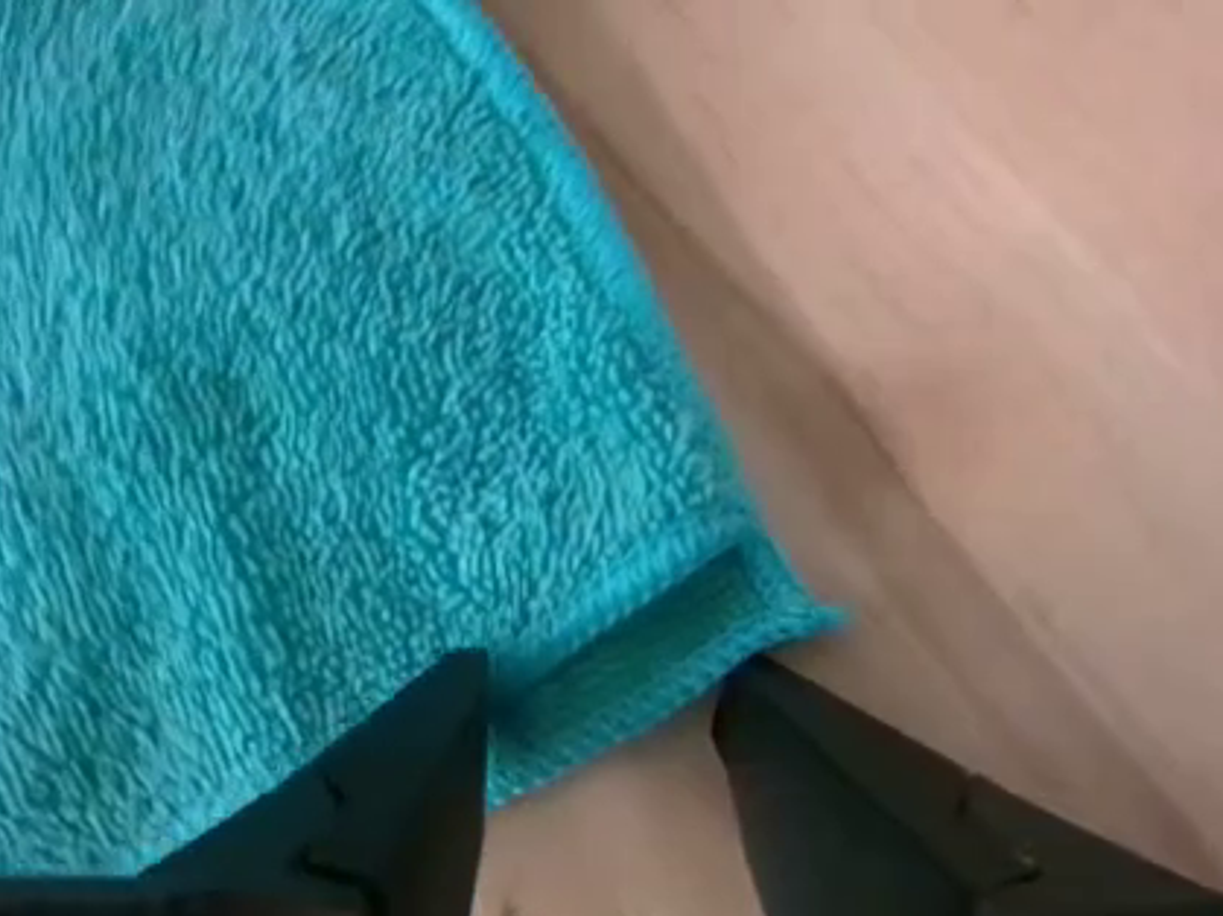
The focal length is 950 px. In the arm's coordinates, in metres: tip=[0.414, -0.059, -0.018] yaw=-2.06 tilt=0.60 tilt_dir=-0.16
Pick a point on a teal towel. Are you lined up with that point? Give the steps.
Teal towel: pixel (156, 406)
Spot straight below the gripper: (629, 698)
Gap right in the image ≈ -0.055 m
Gap up in the image ≈ 0.034 m
Image right, in the arm's axes = (cos(yaw), sin(yaw)) = (cos(-2.06), sin(-2.06)) = (-0.470, -0.883)
Image up, in the arm's axes = (-sin(yaw), cos(yaw)) = (0.883, -0.470)
Move = gap right × image right + gap up × image up = -0.055 × (-0.470, -0.883) + 0.034 × (0.883, -0.470) = (0.056, 0.033) m
Target = tip + move = (0.414, -0.059) + (0.056, 0.033) = (0.470, -0.026) m
Length of the move = √(0.056² + 0.033²) = 0.065 m
Lined up (within 0.02 m)? 0.065 ≥ 0.02, so no
